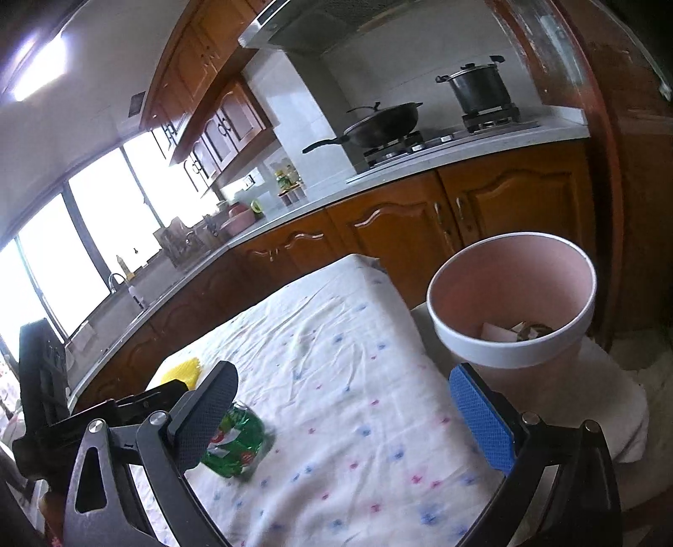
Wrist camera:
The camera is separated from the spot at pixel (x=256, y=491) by 187 millimeters.
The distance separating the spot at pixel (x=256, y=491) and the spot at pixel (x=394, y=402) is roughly 165 millimeters.
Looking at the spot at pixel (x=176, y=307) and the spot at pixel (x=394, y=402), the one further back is the spot at pixel (x=176, y=307).
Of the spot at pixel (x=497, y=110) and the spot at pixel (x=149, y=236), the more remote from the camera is the spot at pixel (x=149, y=236).
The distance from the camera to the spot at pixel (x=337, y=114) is 1046 millimeters.
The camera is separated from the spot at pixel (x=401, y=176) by 709 millimeters.
